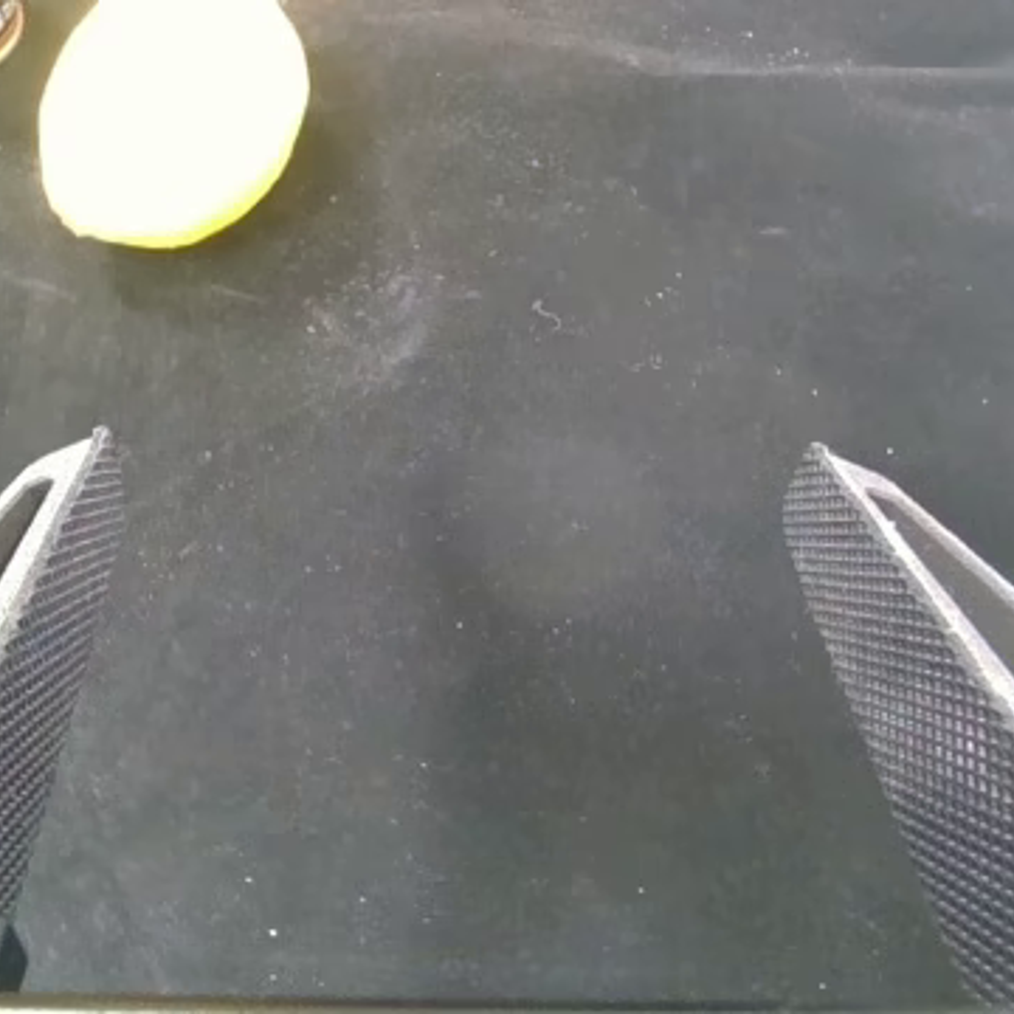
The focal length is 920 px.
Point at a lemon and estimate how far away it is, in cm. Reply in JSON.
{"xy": [173, 119], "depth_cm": 23.9}
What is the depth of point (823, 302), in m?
0.268
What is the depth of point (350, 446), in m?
0.246
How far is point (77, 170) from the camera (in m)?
0.241
